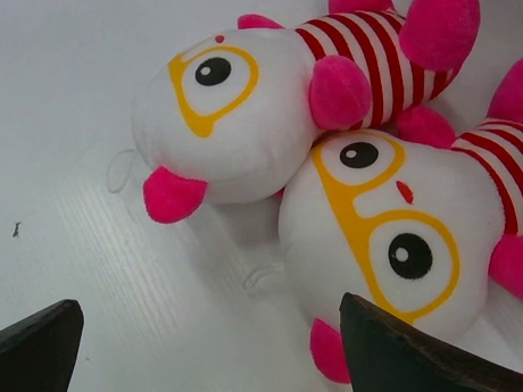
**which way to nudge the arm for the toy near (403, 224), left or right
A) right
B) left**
A

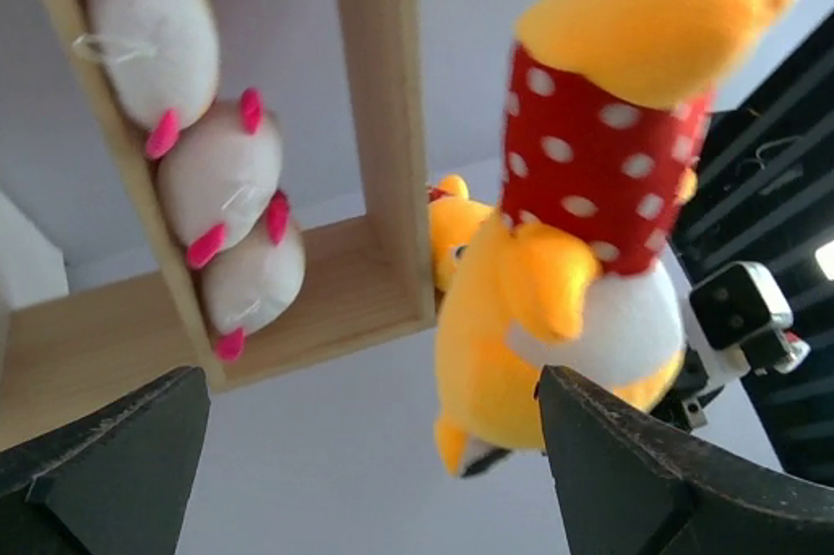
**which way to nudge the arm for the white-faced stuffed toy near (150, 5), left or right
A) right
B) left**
B

